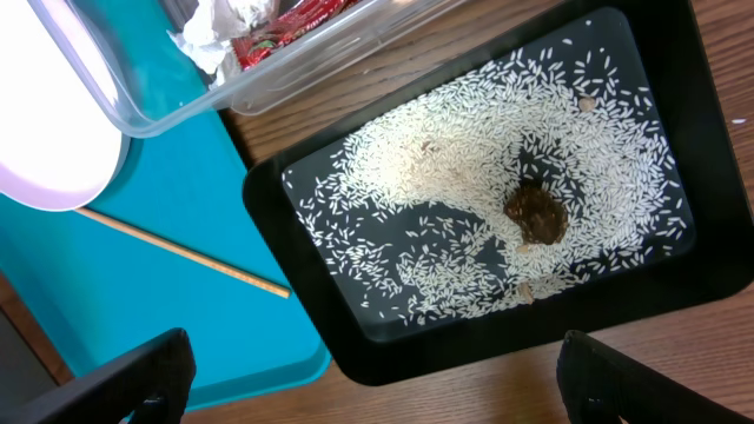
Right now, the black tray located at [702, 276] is 257 mm from the gripper tips.
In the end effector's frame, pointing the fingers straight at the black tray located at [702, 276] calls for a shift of 210 mm to the right and 68 mm down.
